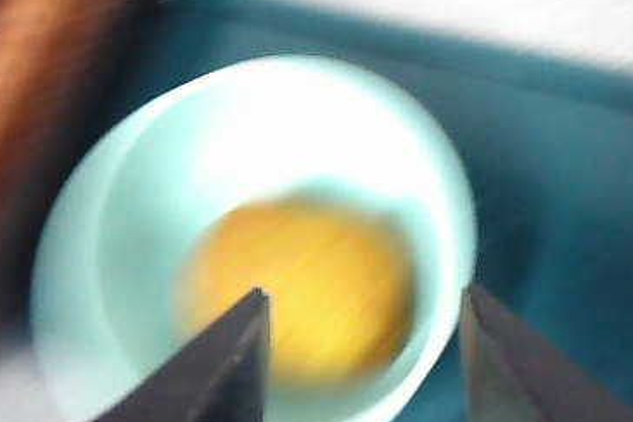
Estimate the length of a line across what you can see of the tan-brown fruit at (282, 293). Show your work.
Real size ≈ 7.0 cm
Opposite edges: (184, 293), (412, 293)
Size in the image = 412 − 184 = 228 px
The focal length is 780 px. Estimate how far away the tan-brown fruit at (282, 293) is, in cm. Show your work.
Distance = focal length × real size / size in the image = 780 × 7.0 / 228 = 23.9 cm
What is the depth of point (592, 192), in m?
0.258
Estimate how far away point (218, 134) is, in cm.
25.6
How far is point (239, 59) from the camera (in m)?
0.305
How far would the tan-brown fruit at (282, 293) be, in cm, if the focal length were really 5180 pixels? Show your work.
Distance = focal length × real size / size in the image = 5180 × 7.0 / 228 = 159.0 cm
